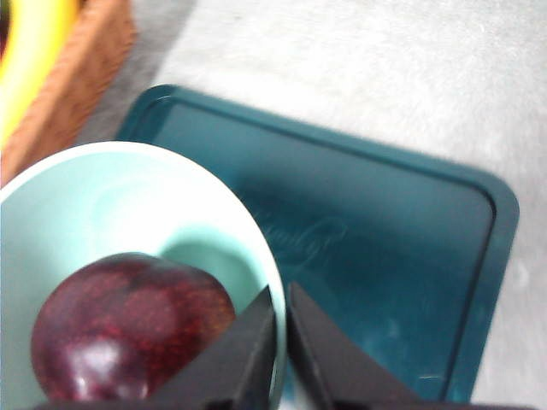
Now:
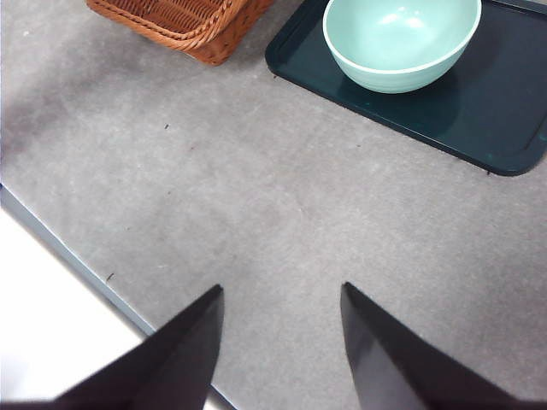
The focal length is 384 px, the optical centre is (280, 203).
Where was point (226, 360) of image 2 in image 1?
out of view
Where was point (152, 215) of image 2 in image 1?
out of view
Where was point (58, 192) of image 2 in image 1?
out of view
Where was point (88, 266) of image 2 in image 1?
out of view
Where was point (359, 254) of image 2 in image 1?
out of view
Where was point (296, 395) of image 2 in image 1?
out of view
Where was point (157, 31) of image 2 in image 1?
out of view
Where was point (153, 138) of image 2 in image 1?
out of view
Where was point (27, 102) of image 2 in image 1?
out of view
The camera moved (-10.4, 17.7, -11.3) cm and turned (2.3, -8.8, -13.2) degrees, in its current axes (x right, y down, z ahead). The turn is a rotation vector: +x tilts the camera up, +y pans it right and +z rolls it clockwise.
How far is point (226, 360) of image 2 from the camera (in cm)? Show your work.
Same point in image 1: out of view, so can't triangulate
Depth ~ 29.3 cm
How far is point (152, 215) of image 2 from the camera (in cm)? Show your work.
Same point in image 1: out of view, so can't triangulate
Depth ~ 36.0 cm
